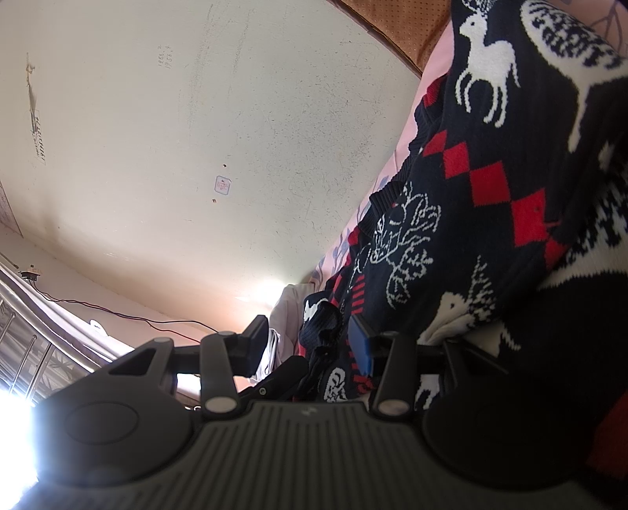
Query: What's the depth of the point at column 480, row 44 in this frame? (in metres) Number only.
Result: 0.097
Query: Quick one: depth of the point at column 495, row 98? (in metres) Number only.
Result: 0.095
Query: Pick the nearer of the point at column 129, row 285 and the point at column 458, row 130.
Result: point at column 458, row 130
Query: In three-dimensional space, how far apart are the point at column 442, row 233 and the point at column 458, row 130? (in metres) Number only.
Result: 0.053
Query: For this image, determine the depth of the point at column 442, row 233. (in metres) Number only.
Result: 0.124
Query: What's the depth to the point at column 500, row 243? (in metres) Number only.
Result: 0.092
